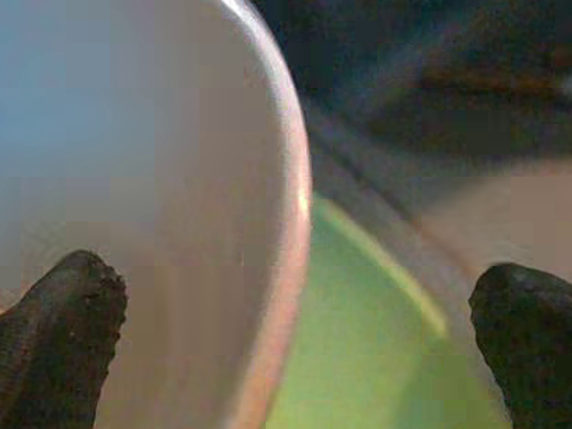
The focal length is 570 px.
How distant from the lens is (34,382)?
2.62 inches

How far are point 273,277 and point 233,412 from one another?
21 mm

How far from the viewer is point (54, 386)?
0.235 feet

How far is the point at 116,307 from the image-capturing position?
0.098m

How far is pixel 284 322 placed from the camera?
8.2 cm

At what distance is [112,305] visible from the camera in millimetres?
96

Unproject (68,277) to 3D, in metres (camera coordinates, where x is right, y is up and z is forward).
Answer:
(-0.035, -0.010, 0.087)

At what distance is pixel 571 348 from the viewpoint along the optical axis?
79 millimetres

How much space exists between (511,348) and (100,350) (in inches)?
2.64

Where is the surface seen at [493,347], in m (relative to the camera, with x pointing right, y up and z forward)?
(0.035, -0.023, 0.097)

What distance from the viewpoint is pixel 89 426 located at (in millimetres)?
83

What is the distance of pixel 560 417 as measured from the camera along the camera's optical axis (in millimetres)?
79

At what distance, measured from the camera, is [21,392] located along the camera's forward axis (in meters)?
0.064

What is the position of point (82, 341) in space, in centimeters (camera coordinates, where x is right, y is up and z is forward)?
(-3.1, -1.9, 8.3)
